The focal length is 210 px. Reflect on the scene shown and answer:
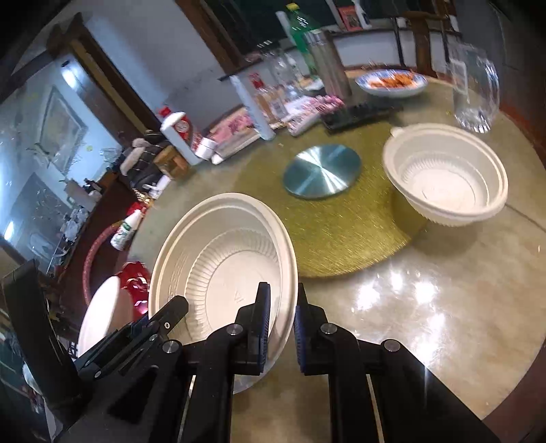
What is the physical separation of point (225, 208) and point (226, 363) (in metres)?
0.124

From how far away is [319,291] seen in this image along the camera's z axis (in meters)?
0.226

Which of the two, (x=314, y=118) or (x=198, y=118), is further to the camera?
(x=198, y=118)

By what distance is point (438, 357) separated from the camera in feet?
0.423

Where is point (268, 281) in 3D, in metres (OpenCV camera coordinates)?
(-0.008, 0.036, 0.159)

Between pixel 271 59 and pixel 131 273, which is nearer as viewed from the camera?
pixel 131 273

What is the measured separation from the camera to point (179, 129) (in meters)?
0.439

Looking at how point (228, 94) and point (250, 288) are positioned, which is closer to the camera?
point (250, 288)

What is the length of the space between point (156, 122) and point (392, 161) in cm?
189.9

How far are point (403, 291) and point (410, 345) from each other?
58 mm

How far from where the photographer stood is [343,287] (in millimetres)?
217

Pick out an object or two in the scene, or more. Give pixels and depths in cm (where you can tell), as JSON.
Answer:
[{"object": "large cream ribbed bowl", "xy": [225, 259], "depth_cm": 18.5}, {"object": "dark remote", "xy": [358, 112], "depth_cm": 33.4}, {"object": "gold mat", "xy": [334, 232], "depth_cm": 23.5}, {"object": "glass mug", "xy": [474, 92]}, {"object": "steel disc", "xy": [322, 170], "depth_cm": 29.1}, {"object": "white bowl", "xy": [102, 317]}]

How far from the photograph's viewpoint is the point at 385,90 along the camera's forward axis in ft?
1.042

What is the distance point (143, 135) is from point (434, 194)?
1.819 metres

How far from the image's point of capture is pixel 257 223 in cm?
15.8

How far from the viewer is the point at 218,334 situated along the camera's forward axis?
76 mm

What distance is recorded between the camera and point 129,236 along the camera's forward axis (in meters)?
0.532

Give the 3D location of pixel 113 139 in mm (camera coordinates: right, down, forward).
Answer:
(-1389, -799, 1224)
